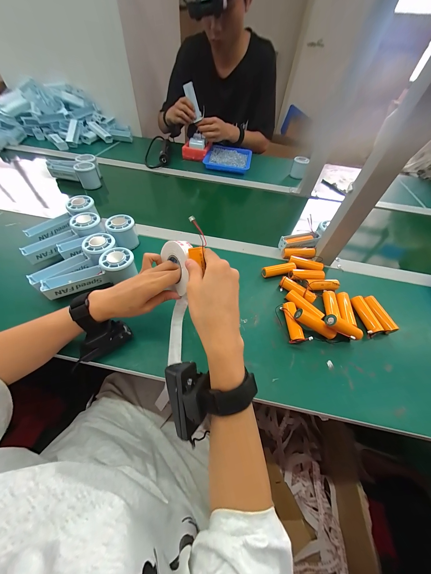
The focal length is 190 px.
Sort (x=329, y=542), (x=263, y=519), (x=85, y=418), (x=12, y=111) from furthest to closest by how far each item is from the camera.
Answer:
(x=12, y=111), (x=329, y=542), (x=85, y=418), (x=263, y=519)

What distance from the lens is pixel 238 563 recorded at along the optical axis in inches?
6.08

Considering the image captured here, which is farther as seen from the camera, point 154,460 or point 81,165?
point 81,165

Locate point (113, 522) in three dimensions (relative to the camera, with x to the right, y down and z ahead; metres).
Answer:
(-0.089, 0.207, 0.170)

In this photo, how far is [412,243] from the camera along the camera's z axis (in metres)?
0.967

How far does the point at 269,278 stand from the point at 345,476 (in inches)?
27.50

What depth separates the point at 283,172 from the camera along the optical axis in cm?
77.0

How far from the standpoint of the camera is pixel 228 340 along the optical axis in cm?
19.1

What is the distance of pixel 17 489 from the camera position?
0.532 ft

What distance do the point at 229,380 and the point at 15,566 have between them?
185mm

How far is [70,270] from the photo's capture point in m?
0.353

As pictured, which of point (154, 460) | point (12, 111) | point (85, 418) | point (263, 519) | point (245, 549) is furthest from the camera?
point (12, 111)

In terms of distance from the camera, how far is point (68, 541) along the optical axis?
0.156 metres

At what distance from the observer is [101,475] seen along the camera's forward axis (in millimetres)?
219

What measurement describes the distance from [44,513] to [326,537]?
0.722 meters

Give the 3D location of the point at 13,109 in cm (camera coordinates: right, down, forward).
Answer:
(-79.4, -69.8, 76.3)

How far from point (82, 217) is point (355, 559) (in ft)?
3.335

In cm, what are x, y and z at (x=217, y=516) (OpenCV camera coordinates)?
(0.2, 22.5, 19.0)

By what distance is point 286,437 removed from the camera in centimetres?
64.9

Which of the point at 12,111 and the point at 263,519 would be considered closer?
the point at 263,519

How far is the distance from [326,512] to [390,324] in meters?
0.614

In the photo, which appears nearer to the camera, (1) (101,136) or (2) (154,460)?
(2) (154,460)

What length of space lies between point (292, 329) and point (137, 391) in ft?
1.149
